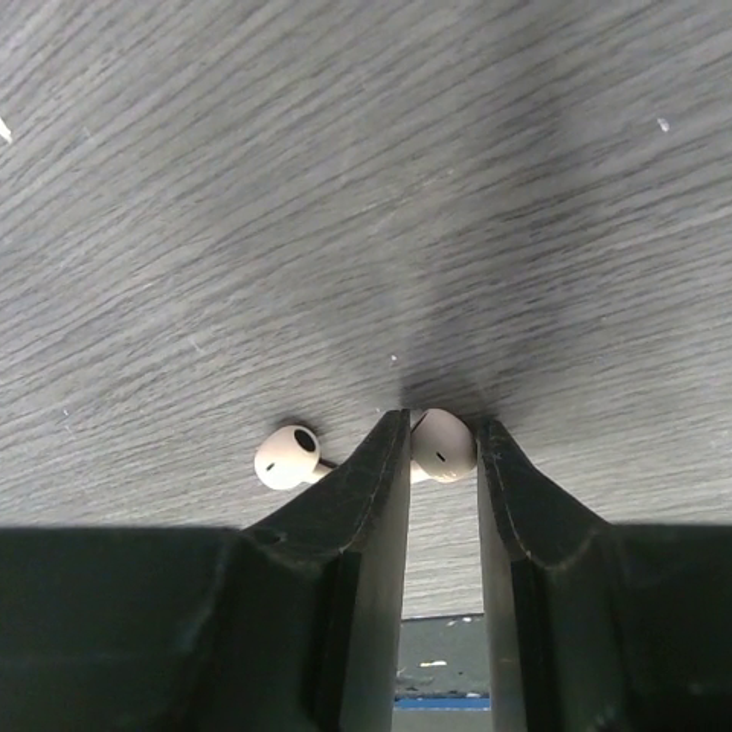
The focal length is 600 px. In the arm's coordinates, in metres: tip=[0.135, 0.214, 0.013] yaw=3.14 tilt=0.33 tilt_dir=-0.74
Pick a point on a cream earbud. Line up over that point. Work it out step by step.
Cream earbud: pixel (444, 450)
Where the gripper would land: (444, 437)
Offset right in the picture ≈ 0.001 m
Offset up in the picture ≈ 0.001 m
Picture right, in the arm's axes = (cos(yaw), sin(yaw)) = (cos(3.14), sin(3.14)) = (-1.000, 0.002)
Picture up, in the arm's axes = (-sin(yaw), cos(yaw)) = (-0.002, -1.000)
Move = offset right · picture right + offset up · picture up = 0.001 · (-1.000, 0.002) + 0.001 · (-0.002, -1.000) = (-0.001, -0.001) m
Target = tip + move = (0.135, 0.214) + (-0.001, -0.001) = (0.134, 0.213) m
Length of the move = √((-0.001)² + (-0.001)²) = 0.001 m
Already lined up (within 0.02 m)? 0.001 < 0.02, so yes
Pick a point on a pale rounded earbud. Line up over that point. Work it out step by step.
Pale rounded earbud: pixel (288, 458)
Where the gripper would land: (444, 437)
Offset right in the picture ≈ -0.040 m
Offset up in the picture ≈ -0.009 m
Picture right, in the arm's axes = (cos(yaw), sin(yaw)) = (cos(3.14), sin(3.14)) = (-1.000, 0.002)
Picture up, in the arm's axes = (-sin(yaw), cos(yaw)) = (-0.002, -1.000)
Move = offset right · picture right + offset up · picture up = -0.040 · (-1.000, 0.002) + (-0.009) · (-0.002, -1.000) = (0.040, 0.009) m
Target = tip + move = (0.135, 0.214) + (0.040, 0.009) = (0.175, 0.223) m
Length of the move = √(0.040² + 0.009²) = 0.041 m
Already lined up (within 0.02 m)? 0.041 ≥ 0.02, so no
